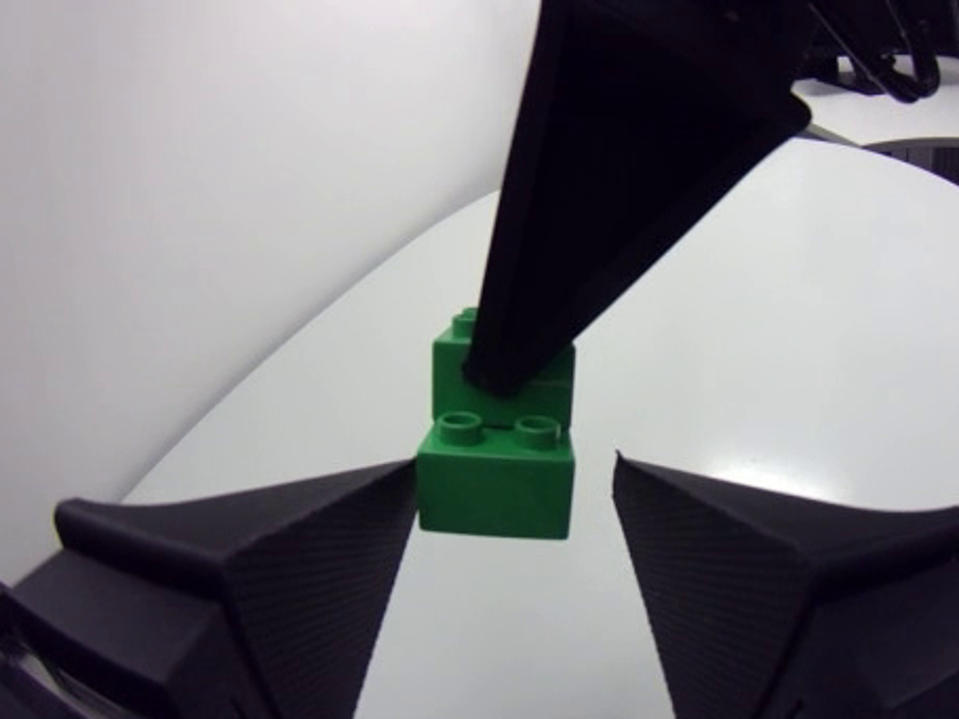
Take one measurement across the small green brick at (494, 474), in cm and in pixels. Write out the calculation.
Actual size ≈ 2.3 cm
Endpoints: (491, 533), (497, 428)
Size in pixels = √((497 − 491)² + (533 − 428)²) = 105 px
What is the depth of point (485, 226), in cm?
71.3
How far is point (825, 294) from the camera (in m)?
0.39
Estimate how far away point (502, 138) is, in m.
0.89
